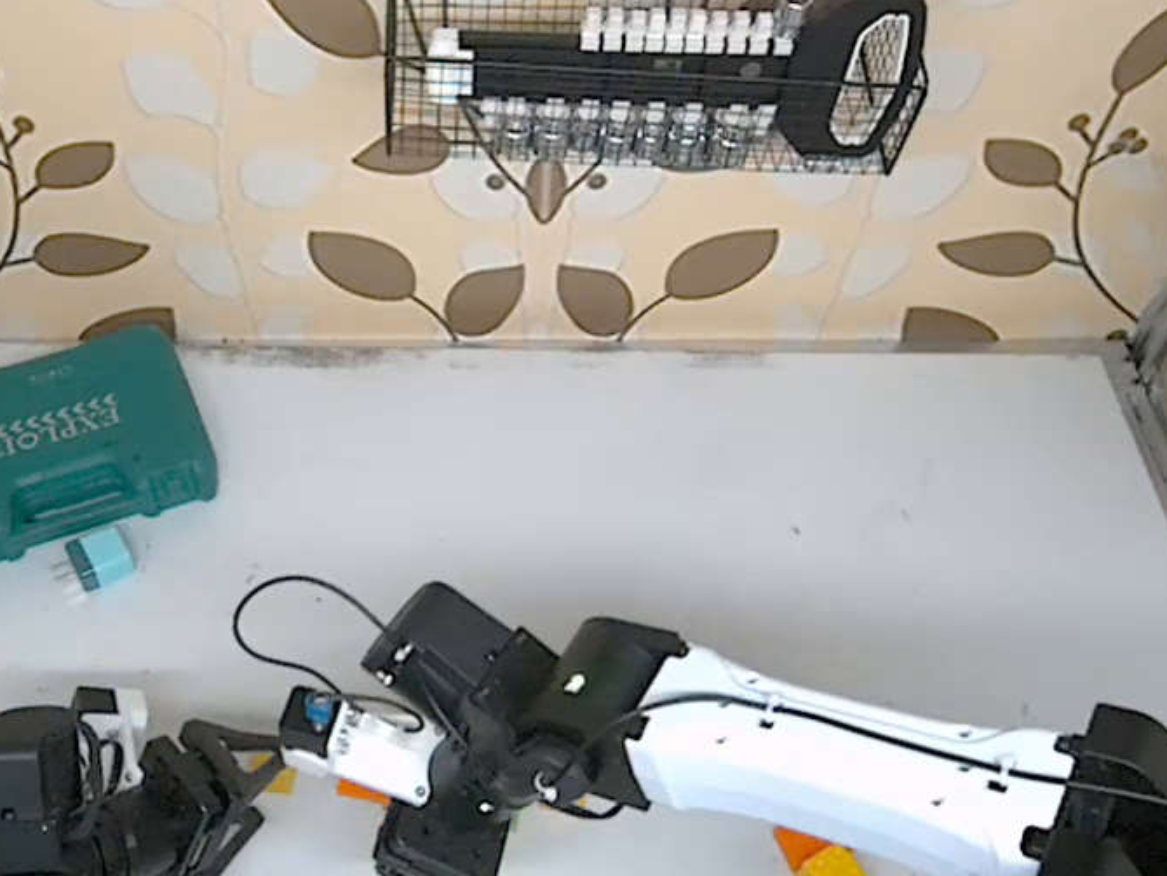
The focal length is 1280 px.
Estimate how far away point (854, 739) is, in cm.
53.2
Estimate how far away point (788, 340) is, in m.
1.250
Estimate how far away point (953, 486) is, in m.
1.125
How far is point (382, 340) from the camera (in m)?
1.240
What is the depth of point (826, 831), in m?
0.543
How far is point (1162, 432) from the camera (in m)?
1.213
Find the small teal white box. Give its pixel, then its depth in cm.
(101, 561), 105.0 cm
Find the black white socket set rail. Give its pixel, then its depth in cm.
(847, 72), 84.9 cm
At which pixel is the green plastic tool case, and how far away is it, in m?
(7, 462), 1.085 m
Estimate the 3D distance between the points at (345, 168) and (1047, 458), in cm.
67.7
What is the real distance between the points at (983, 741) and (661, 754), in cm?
13.3
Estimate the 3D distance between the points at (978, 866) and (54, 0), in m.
0.884
